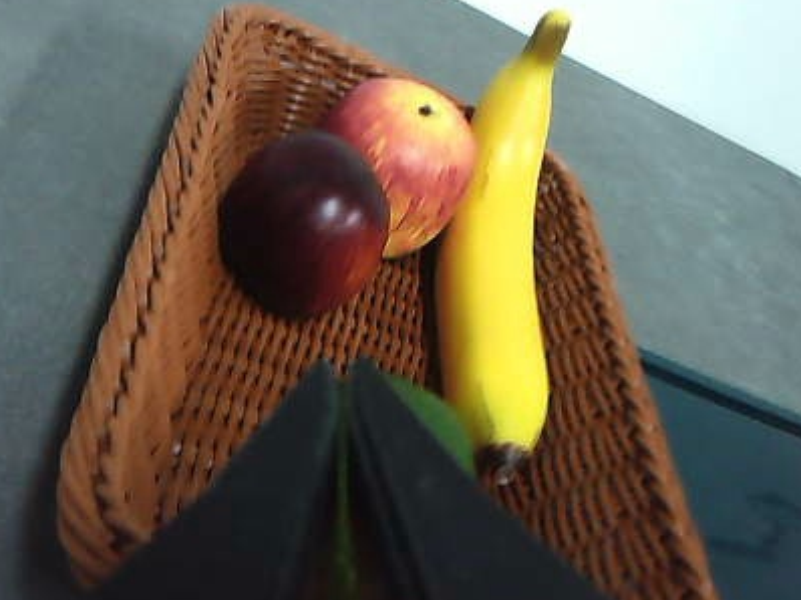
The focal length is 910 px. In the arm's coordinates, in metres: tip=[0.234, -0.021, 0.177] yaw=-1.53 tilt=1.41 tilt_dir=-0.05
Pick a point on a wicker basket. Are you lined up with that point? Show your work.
Wicker basket: at (192, 365)
Going straight down, the gripper lands: below the image
Gap right in the image: about 0.014 m
Gap up in the image: about 0.143 m
Image right, in the arm's axes = (cos(yaw), sin(yaw)) = (cos(-1.53), sin(-1.53)) = (0.041, -0.999)
Image up, in the arm's axes = (-sin(yaw), cos(yaw)) = (0.999, 0.041)
Move = gap right * image right + gap up * image up = 0.014 * (0.041, -0.999) + 0.143 * (0.999, 0.041) = (0.143, -0.008) m
New position = tip + move = (0.234, -0.021) + (0.143, -0.008) = (0.377, -0.029) m
Distance to move = sqrt(0.143^2 + (-0.008)^2) = 0.143 m
Lined up (within 0.02 m)? 0.143 >= 0.02, so no
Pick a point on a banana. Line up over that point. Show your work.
Banana: at (486, 301)
Going straight down, the gripper lands: below the image
Gap right in the image: about 0.115 m
Gap up in the image: about 0.188 m
Image right, in the arm's axes = (cos(yaw), sin(yaw)) = (cos(-1.53), sin(-1.53)) = (0.041, -0.999)
Image up, in the arm's axes = (-sin(yaw), cos(yaw)) = (0.999, 0.041)
Move = gap right * image right + gap up * image up = 0.115 * (0.041, -0.999) + 0.188 * (0.999, 0.041) = (0.193, -0.107) m
New position = tip + move = (0.234, -0.021) + (0.193, -0.107) = (0.427, -0.128) m
Distance to move = sqrt(0.193^2 + (-0.107)^2) = 0.221 m
Lined up to begin with (within 0.02 m)? 0.221 >= 0.02, so no
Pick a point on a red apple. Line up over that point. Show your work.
Red apple: at (411, 133)
Going straight down, the gripper lands: below the image
Gap right in the image: about 0.068 m
Gap up in the image: about 0.234 m
Image right, in the arm's axes = (cos(yaw), sin(yaw)) = (cos(-1.53), sin(-1.53)) = (0.041, -0.999)
Image up, in the arm's axes = (-sin(yaw), cos(yaw)) = (0.999, 0.041)
Move = gap right * image right + gap up * image up = 0.068 * (0.041, -0.999) + 0.234 * (0.999, 0.041) = (0.237, -0.058) m
New position = tip + move = (0.234, -0.021) + (0.237, -0.058) = (0.471, -0.079) m
Distance to move = sqrt(0.237^2 + (-0.058)^2) = 0.244 m
Lined up to begin with (within 0.02 m)? 0.244 >= 0.02, so no
